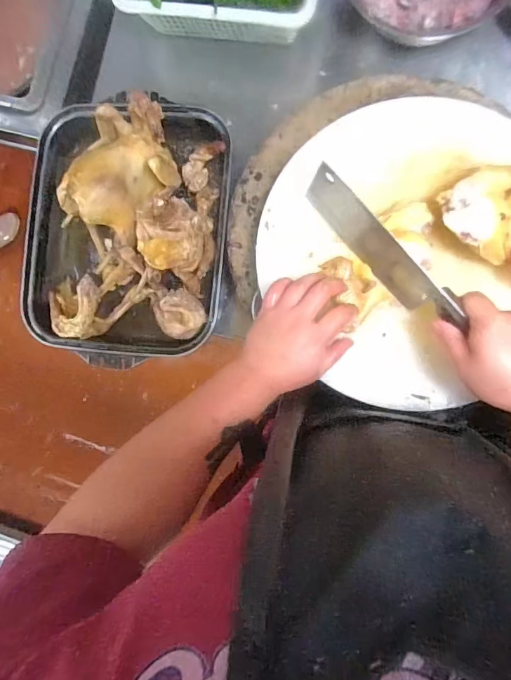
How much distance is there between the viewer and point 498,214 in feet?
1.432

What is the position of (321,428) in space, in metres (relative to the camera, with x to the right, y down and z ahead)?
(0.060, 0.081, 0.390)

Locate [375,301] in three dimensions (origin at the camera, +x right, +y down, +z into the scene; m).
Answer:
(0.137, -0.045, 0.488)

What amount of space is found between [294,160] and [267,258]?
0.125 metres

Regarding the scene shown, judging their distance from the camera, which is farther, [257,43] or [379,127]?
[257,43]

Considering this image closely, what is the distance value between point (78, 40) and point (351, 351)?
0.731 meters

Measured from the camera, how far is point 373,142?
514 mm

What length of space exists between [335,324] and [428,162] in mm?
230

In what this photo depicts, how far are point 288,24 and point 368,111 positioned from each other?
0.632ft

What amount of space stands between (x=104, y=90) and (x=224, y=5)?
0.264 metres

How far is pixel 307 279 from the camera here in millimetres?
463

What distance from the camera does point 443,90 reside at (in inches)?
21.51

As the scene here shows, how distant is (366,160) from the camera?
503mm

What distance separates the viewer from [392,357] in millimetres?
496

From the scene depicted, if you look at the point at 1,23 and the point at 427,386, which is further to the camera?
the point at 1,23

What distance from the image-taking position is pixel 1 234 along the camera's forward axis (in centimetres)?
149.2

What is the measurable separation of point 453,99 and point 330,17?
25.3 centimetres

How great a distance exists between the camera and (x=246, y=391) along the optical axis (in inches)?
17.30

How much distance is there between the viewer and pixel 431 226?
492mm

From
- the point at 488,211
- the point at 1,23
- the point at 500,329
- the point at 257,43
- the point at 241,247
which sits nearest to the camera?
the point at 500,329

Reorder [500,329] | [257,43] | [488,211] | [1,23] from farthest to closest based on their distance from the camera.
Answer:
[1,23] > [257,43] > [488,211] > [500,329]

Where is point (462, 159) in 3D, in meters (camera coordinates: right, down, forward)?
(0.242, -0.211, 0.496)
